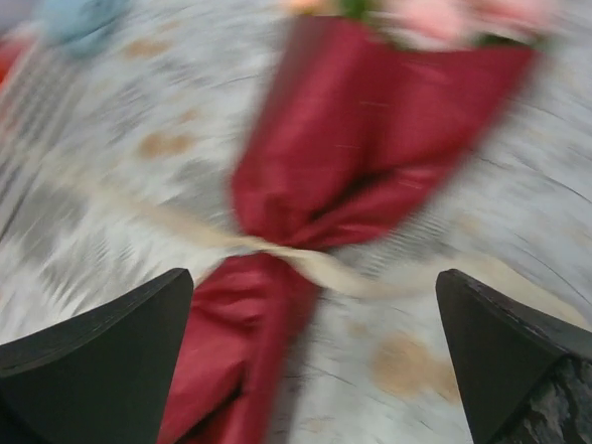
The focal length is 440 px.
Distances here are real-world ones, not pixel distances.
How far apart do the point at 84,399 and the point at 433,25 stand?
0.333 metres

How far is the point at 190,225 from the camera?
17.39 inches

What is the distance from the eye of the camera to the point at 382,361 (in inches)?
12.70

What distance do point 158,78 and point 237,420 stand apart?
435 mm

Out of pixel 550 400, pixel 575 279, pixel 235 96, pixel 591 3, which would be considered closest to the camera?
pixel 550 400

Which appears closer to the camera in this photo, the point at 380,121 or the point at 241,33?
the point at 380,121

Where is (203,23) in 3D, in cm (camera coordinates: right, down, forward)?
(-11.9, -25.7, 56.8)

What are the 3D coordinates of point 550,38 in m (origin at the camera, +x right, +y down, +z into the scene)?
(0.228, -0.164, 0.377)

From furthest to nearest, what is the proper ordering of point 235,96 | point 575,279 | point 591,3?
point 235,96 > point 591,3 > point 575,279

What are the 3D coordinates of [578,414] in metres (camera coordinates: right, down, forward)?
(0.046, 0.031, 0.068)

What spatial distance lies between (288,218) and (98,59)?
45.5 centimetres

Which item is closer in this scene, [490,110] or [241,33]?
[490,110]

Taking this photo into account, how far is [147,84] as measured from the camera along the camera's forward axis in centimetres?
55.9

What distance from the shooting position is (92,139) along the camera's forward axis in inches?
21.85

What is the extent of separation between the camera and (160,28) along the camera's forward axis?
59.7 centimetres

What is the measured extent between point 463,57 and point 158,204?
1.071 feet

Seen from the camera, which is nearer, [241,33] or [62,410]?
[62,410]

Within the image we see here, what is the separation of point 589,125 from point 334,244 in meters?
0.225

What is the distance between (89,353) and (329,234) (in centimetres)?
27.0

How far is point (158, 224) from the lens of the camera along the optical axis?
0.458 m

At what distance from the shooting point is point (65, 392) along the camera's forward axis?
0.079 metres

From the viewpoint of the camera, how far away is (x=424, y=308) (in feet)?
1.071

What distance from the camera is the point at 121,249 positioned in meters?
0.464
